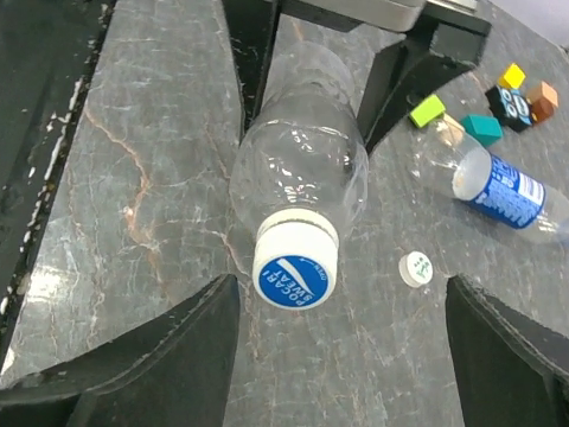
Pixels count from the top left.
<question>From the camera's view, which side of the small white cap seen at <414, 265> should I push, right or left, to slide it toward the bottle seen at <299, 173>?</question>
<answer>right</answer>
<question>If both were identical tools, which would look smaller to this wrist camera, the small white cap seen at <414, 265> or the bottle seen at <299, 173>?</question>
<answer>the small white cap</answer>
<question>If someone accidentally deleted half the image and the small white cap seen at <414, 265> vanished, which half went, right or left?</question>
<answer>right</answer>
<question>After exchanging the positions of the bottle seen at <299, 173> and the small white cap seen at <414, 265>, would the camera see the small white cap seen at <414, 265> as the more distant of the two?</question>
<answer>no</answer>
